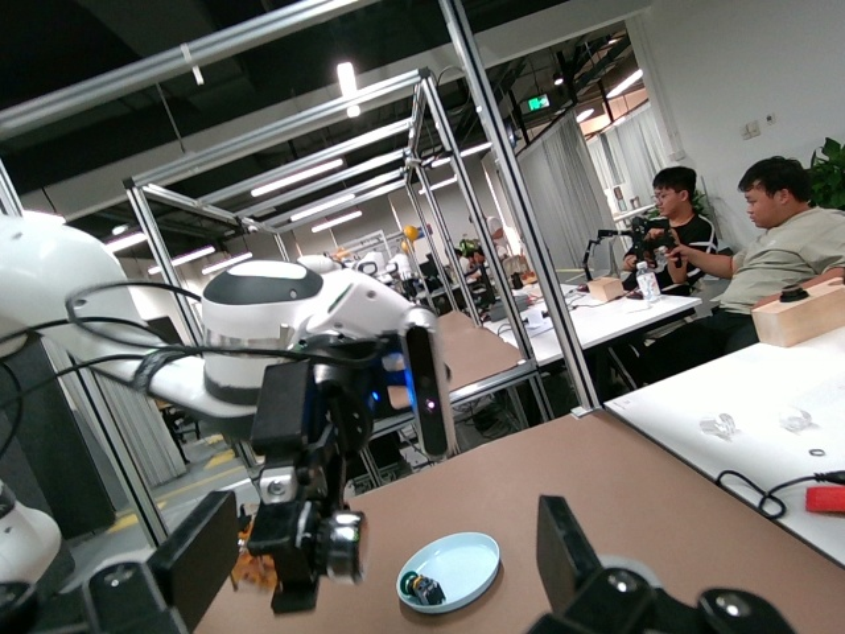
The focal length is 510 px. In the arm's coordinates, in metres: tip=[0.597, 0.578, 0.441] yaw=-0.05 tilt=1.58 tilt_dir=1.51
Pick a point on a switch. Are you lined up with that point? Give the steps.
Switch: pixel (341, 544)
Going straight down, the gripper lands: below the picture
Error right in the picture ≈ -0.074 m
Error up in the picture ≈ 0.151 m
Picture right, in the arm's axes = (cos(yaw), sin(yaw)) = (cos(-0.05), sin(-0.05)) = (0.999, -0.050)
Picture up, in the arm's axes = (-sin(yaw), cos(yaw)) = (0.050, 0.999)
Move = error right × picture right + error up × picture up = -0.074 × (0.999, -0.050) + 0.151 × (0.050, 0.999) = (-0.066, 0.155) m
New position = tip + move = (0.597, 0.578) + (-0.066, 0.155) = (0.531, 0.733) m
Length of the move = √((-0.066)² + 0.155²) = 0.168 m
Lined up (within 0.02 m)? 0.168 ≥ 0.02, so no
